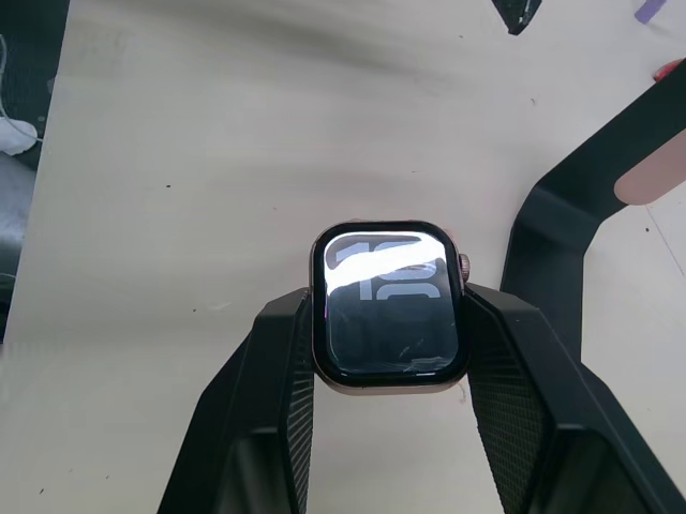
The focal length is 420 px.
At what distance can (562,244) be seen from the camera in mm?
259

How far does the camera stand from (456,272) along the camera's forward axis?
0.099 metres

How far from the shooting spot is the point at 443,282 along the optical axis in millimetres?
97

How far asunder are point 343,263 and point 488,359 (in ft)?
0.125

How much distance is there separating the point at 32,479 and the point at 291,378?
0.131 m

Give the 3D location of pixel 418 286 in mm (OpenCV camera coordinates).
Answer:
(18, 7, 96)

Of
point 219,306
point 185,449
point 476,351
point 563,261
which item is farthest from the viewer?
point 563,261

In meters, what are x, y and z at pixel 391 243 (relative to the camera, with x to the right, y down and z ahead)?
(0.012, -0.003, 0.103)

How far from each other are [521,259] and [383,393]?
0.187 meters

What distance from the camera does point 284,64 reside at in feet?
0.877

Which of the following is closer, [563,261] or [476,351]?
[476,351]

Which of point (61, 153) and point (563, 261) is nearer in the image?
point (61, 153)

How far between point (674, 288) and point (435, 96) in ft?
0.696

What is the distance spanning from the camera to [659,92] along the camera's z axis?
0.610ft

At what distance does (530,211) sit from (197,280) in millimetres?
196

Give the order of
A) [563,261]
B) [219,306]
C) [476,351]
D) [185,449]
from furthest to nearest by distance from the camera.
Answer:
1. [563,261]
2. [219,306]
3. [476,351]
4. [185,449]

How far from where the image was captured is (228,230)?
0.659 ft

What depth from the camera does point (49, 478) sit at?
139mm

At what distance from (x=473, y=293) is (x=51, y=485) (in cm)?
14.9

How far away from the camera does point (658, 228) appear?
0.314 meters

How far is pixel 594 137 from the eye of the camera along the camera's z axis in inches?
8.66

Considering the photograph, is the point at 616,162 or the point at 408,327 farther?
the point at 616,162

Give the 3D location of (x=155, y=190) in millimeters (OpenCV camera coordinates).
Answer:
(-88, -31, 201)
